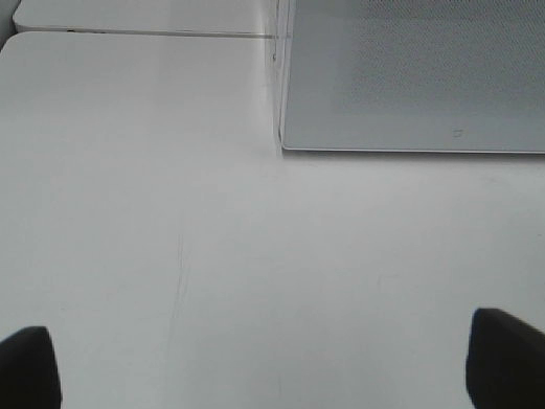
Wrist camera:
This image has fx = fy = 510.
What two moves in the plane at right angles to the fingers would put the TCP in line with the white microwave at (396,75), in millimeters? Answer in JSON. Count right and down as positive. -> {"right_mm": 130, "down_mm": -33}
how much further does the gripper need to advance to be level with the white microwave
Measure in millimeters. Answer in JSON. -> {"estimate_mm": 408}
